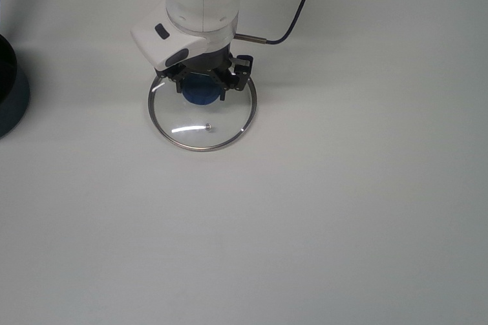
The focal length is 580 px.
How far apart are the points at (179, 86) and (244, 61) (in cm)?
12.0
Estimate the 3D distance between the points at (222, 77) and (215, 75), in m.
0.018
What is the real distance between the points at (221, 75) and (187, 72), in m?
0.049
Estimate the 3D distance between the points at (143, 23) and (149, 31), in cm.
1.3
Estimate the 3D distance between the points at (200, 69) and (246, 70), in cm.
7.1
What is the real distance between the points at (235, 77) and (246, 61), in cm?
5.0
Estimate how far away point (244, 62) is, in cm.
79.3
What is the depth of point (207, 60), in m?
0.732
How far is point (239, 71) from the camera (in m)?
0.801
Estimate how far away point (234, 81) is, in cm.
83.4
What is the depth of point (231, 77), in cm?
83.9
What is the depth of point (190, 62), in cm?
74.0
